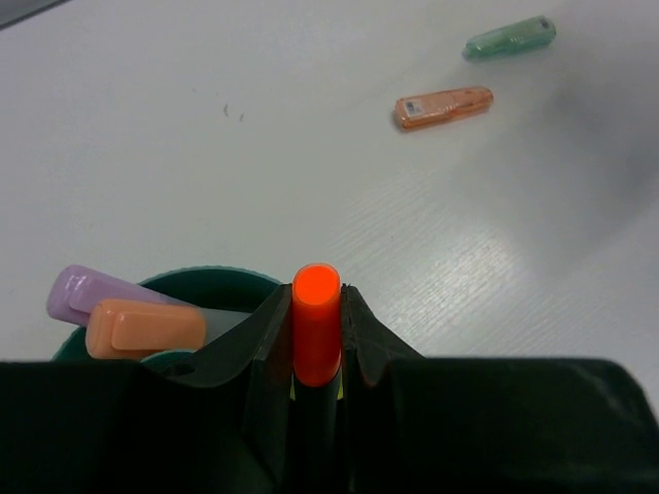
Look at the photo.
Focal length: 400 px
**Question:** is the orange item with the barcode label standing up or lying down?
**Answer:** Lying down

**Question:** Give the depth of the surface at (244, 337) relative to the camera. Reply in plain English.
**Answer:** 96 millimetres, roughly.

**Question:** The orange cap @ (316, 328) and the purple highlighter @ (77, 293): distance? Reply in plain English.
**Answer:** Approximately 99 millimetres.

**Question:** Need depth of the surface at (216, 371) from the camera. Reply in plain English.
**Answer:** It's about 74 millimetres away.

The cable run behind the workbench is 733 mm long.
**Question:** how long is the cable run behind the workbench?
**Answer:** 733 mm

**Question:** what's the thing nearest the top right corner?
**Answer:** It's a small translucent green item that looks like a highlighter or marker.

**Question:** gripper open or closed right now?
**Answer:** Looks closed or nearly closed

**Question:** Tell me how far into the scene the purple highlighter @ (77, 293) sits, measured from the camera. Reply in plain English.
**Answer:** 156 millimetres or so.

